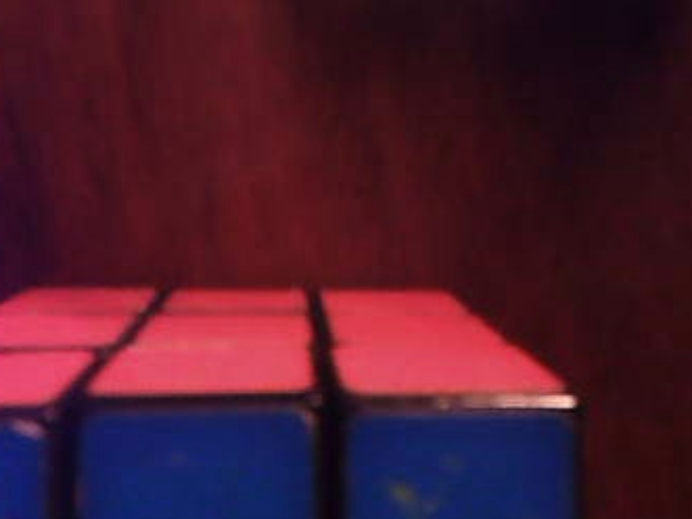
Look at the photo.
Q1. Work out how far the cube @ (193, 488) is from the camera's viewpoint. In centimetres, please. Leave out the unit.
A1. 7.2

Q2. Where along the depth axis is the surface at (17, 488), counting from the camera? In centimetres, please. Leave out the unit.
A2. 7.1

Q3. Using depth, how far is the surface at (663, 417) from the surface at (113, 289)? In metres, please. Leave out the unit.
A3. 0.079

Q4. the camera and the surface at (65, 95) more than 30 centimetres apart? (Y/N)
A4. N.

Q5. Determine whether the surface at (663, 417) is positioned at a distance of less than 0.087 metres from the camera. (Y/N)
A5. N.

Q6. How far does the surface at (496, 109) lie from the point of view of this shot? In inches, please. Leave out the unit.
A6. 5.2

